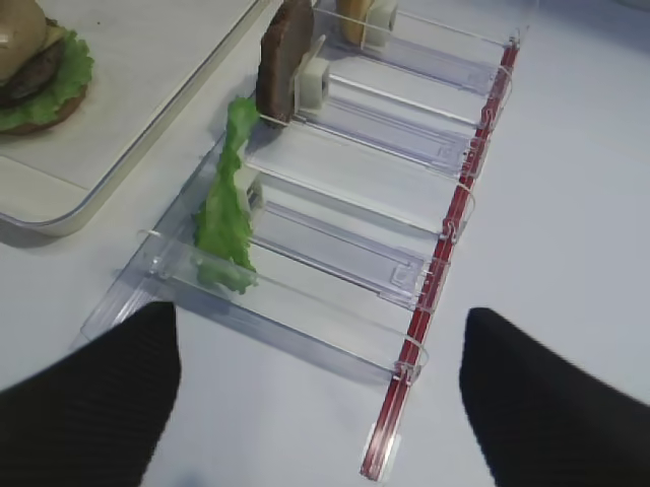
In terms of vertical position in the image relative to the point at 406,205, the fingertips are further down.
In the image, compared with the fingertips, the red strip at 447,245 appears higher.
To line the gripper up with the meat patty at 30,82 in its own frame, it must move 3.4 centimetres up.
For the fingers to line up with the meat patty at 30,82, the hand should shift 20.7 centimetres to the left.
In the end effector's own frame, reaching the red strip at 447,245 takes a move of 8.5 centimetres to the right, 7.0 centimetres down and 21.2 centimetres forward.
